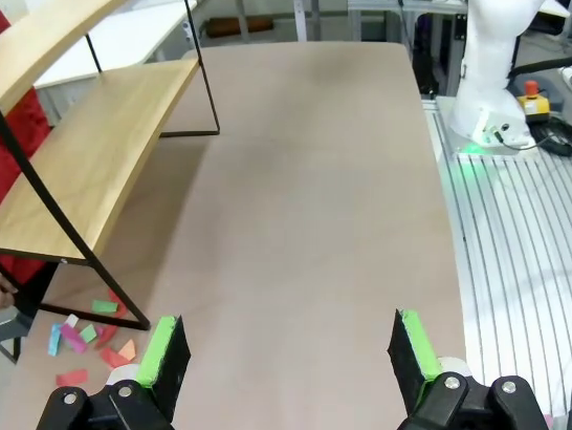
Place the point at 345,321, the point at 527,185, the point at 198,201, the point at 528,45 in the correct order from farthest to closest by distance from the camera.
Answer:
the point at 528,45 → the point at 527,185 → the point at 198,201 → the point at 345,321

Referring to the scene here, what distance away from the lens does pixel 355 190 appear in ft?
1.902

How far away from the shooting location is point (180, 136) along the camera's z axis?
71.8 cm

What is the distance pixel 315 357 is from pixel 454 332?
17.0 cm

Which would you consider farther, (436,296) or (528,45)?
(528,45)

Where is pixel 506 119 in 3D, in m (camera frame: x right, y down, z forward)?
(0.523, -0.224, 0.777)

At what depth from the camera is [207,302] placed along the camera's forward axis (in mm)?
476

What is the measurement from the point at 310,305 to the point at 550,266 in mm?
497

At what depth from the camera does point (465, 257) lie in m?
0.647

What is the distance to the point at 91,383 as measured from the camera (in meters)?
0.407

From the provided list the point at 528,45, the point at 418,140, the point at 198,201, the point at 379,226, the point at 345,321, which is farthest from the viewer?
the point at 528,45

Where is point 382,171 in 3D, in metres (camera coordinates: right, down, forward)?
(0.157, -0.070, 0.601)

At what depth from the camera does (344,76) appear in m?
0.812

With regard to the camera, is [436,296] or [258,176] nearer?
[436,296]

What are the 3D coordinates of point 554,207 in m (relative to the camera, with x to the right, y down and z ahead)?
(0.588, -0.015, 0.688)

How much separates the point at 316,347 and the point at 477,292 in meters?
0.344

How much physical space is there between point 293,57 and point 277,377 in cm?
75.2

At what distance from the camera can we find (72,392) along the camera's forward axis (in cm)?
8.6

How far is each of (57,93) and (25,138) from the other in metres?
0.752

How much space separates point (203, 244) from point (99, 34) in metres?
1.241

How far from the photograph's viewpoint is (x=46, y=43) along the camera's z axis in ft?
0.878

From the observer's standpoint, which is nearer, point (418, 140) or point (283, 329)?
point (283, 329)

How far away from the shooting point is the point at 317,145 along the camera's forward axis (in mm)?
658
